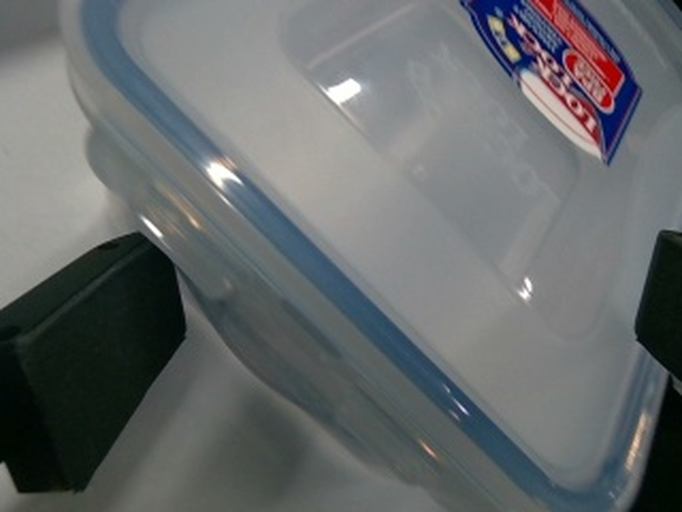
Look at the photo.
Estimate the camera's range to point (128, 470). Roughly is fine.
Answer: 11 cm.
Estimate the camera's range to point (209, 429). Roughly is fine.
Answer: 12 cm.
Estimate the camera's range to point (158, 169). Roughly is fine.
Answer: 6 cm.
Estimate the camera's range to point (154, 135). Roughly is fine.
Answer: 7 cm.
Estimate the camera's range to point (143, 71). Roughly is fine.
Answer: 7 cm.
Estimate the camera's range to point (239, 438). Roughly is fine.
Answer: 12 cm.
